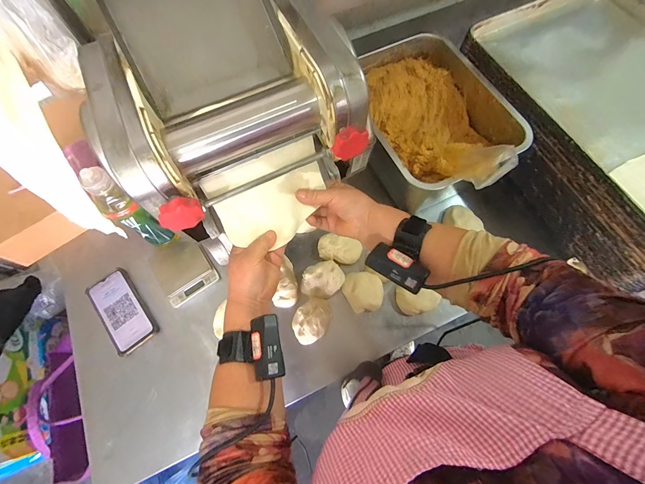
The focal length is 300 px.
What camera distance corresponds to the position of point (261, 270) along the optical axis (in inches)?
15.59

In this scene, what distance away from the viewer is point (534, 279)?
300 mm

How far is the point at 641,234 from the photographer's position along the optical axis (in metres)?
0.48

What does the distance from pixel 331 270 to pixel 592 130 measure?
1.830 ft

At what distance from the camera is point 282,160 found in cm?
42.4

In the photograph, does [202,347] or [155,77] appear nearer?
[155,77]

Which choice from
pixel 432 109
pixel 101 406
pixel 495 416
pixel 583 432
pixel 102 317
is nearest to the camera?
pixel 583 432

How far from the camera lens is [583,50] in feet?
2.14

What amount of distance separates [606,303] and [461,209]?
41.4 centimetres

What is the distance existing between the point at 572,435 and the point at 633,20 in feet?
3.06

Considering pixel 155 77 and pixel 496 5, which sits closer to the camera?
pixel 155 77

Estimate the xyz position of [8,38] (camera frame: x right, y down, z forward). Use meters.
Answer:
(-0.376, -0.244, 0.357)

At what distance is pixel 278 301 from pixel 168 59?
0.42m

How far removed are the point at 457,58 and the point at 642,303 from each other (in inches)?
22.92

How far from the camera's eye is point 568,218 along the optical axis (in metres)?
0.57

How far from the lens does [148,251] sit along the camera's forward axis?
0.64 meters

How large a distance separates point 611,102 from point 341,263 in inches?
23.84

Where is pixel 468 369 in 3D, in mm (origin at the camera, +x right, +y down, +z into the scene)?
(142, 124, 290)

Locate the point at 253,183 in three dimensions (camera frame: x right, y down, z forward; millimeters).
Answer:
(-94, -80, 406)

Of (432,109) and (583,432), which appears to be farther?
(432,109)

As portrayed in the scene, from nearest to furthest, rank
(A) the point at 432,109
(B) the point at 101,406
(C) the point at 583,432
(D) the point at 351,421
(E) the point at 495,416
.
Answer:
(C) the point at 583,432 < (E) the point at 495,416 < (D) the point at 351,421 < (B) the point at 101,406 < (A) the point at 432,109

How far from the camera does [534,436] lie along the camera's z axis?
200 mm

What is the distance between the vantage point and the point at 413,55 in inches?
27.31
